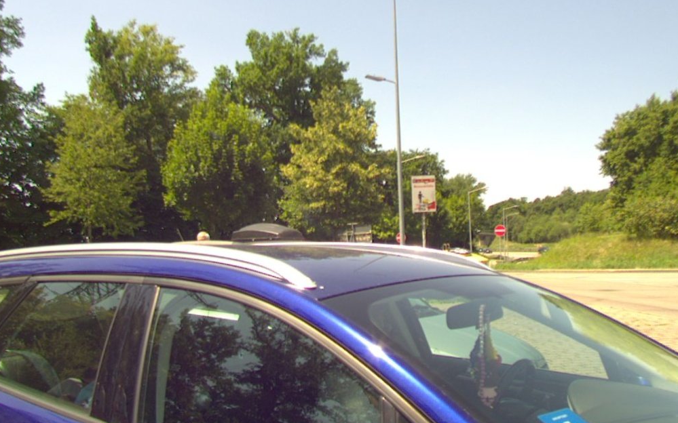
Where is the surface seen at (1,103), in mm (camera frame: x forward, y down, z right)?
(35997, -5709, -18387)

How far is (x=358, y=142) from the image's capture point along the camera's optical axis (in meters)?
25.6

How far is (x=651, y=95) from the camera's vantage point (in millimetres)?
49829

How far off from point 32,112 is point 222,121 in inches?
542

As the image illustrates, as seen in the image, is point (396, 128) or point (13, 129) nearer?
point (396, 128)

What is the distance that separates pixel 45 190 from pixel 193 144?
9521 millimetres

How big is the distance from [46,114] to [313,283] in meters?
44.8

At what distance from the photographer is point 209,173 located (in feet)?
112

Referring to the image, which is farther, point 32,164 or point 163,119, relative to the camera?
point 163,119

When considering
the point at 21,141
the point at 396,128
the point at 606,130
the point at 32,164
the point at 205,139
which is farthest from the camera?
the point at 606,130

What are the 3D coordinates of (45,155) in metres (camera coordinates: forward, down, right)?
(39.31, -3.22, -17.43)

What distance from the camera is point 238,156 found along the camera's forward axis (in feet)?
115

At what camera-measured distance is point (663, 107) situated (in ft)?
170

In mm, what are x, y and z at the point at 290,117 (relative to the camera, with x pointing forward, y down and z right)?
(71661, -9615, -5210)

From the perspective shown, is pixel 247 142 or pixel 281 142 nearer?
pixel 247 142

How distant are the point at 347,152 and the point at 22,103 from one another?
1103 inches

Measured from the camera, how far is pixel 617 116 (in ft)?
176

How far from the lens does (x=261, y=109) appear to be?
240 feet

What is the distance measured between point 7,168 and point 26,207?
8.38ft

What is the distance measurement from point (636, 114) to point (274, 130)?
111ft

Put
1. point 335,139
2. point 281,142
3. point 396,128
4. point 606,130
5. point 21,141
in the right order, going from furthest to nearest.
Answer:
point 281,142
point 606,130
point 21,141
point 396,128
point 335,139

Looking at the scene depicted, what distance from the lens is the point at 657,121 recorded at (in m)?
47.7

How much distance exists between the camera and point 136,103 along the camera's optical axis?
156ft
